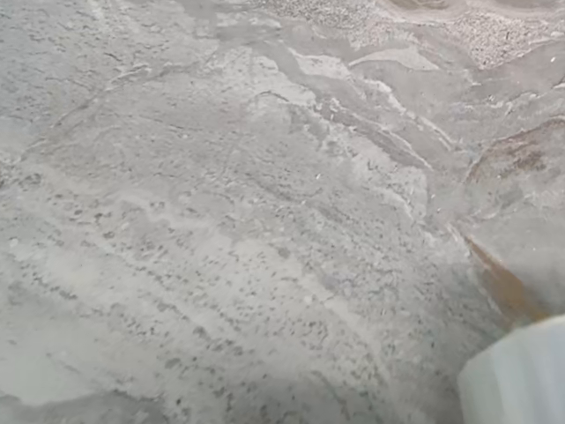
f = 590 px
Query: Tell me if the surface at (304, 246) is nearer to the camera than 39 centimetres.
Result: yes
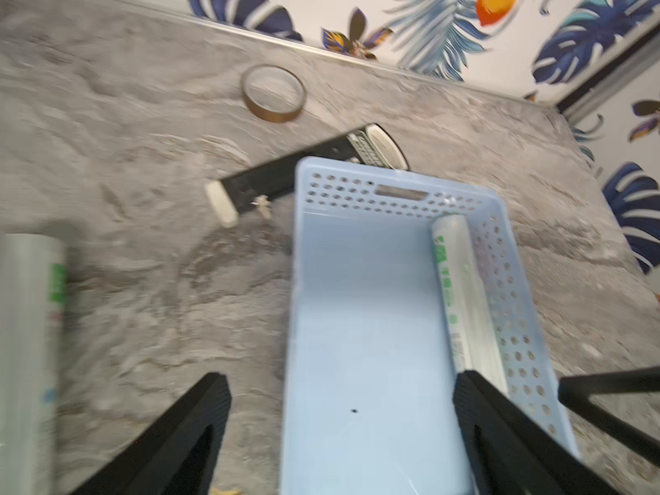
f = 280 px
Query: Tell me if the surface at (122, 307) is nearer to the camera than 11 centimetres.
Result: no
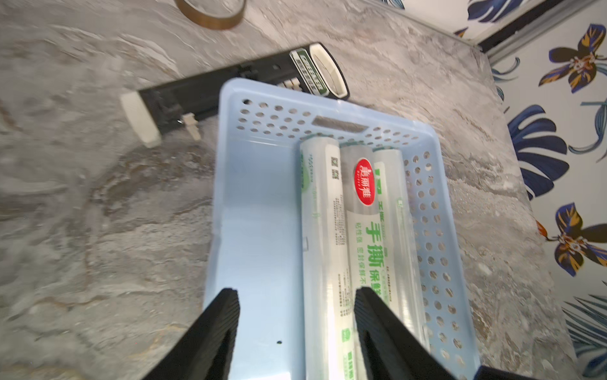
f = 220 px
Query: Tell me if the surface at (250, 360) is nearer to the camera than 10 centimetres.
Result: no
